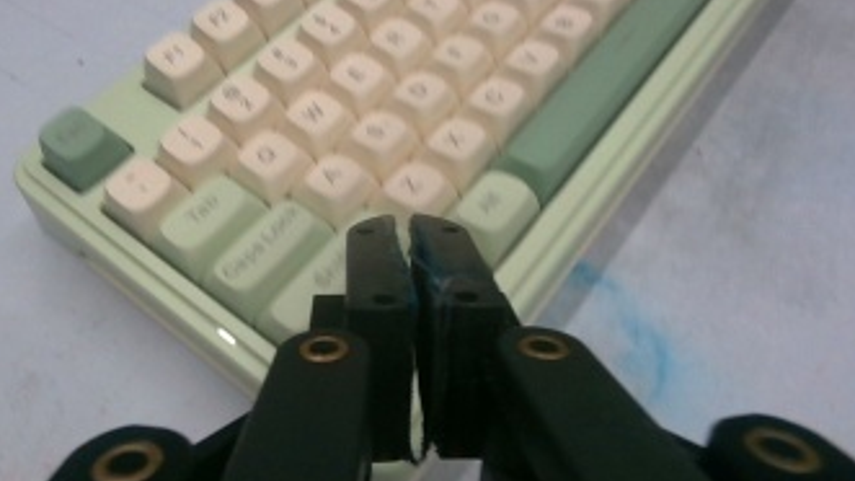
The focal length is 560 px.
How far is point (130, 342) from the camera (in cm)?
16.2
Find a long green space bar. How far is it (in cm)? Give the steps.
Pixel: (597, 89)
Endpoints: (579, 62), (627, 101)
Span in pixels = √((627 - 579)² + (101 - 62)²) = 62 px
Physical span ≈ 1.8 cm
Depth = focal length × physical span / span in pixels = 560 × 1.8 / 62 = 16.3 cm
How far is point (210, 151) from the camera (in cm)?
14.9
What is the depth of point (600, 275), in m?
0.158
